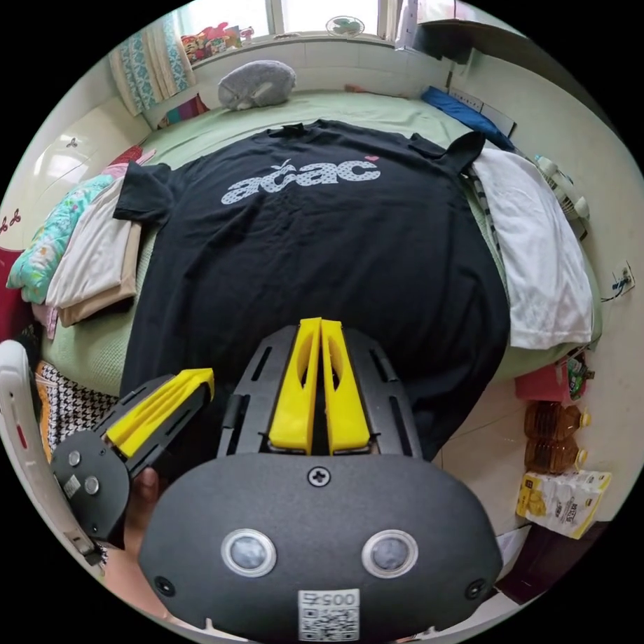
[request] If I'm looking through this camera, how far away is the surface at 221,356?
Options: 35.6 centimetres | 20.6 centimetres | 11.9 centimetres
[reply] 20.6 centimetres
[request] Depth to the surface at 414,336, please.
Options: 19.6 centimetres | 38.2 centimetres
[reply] 19.6 centimetres
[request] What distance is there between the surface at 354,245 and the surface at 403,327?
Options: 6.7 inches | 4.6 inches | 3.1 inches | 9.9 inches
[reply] 4.6 inches
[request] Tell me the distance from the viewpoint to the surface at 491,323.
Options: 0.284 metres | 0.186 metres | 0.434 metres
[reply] 0.186 metres
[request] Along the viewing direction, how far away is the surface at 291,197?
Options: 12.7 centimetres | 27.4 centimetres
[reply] 27.4 centimetres
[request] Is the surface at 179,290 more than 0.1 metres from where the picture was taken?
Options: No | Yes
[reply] Yes
